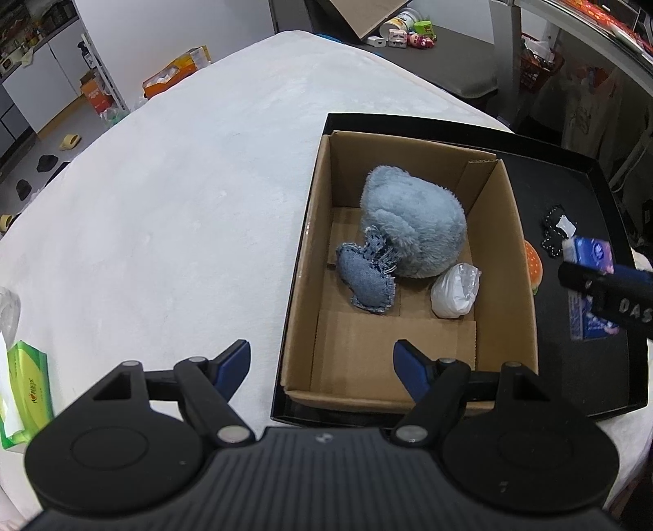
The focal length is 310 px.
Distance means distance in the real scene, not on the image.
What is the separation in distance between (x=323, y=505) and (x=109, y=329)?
1.146 feet

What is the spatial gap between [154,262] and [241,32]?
157.6 cm

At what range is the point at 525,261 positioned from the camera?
0.176 meters

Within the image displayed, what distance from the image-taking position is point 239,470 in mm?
47

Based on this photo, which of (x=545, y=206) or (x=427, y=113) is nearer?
(x=545, y=206)

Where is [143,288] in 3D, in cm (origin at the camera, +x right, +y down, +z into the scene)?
(-20.4, 1.8, 30.5)

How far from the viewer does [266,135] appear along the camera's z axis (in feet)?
1.295

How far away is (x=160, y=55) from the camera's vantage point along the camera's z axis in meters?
1.020

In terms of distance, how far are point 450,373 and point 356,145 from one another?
20.7cm

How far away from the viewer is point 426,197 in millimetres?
216

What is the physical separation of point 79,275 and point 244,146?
30.0 cm

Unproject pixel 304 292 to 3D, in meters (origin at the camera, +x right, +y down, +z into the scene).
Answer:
(-0.011, 0.012, 0.184)

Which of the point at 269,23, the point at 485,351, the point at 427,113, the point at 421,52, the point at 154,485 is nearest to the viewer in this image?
the point at 154,485

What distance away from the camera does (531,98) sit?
0.634 meters

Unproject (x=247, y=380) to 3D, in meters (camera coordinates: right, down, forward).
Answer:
(-0.067, 0.096, 0.253)

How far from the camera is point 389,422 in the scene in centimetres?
21.8

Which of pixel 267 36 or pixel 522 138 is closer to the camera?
pixel 522 138

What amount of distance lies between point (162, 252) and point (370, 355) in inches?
10.21

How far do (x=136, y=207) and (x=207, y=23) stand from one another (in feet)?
4.489

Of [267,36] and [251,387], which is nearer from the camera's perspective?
[251,387]

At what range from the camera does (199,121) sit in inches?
17.13

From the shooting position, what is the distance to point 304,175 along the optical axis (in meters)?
0.351

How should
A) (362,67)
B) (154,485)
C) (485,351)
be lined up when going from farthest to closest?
1. (362,67)
2. (485,351)
3. (154,485)
